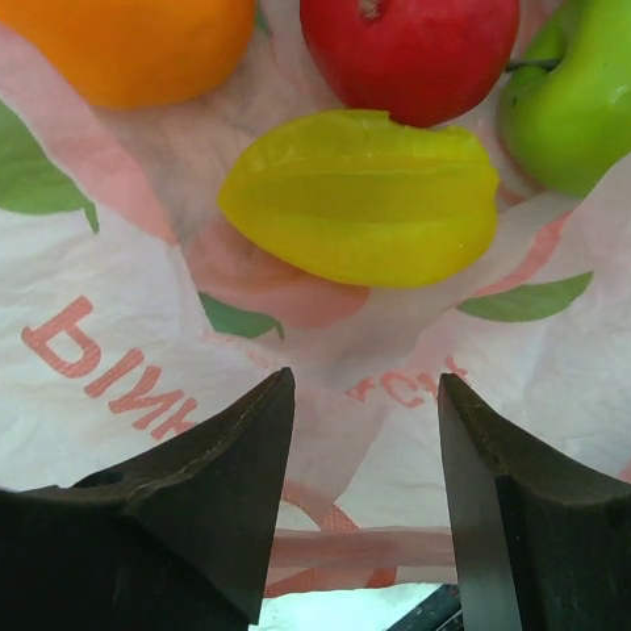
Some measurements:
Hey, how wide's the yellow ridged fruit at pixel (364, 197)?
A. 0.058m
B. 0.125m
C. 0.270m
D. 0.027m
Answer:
A
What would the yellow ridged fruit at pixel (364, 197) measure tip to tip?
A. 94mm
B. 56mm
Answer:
A
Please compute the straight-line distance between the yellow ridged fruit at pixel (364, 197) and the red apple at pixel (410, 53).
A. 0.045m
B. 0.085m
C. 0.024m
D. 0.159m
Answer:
A
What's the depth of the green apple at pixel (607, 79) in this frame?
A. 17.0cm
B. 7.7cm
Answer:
A
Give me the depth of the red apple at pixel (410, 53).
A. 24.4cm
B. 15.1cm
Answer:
B
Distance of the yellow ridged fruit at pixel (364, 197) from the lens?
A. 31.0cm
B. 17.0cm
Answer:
B
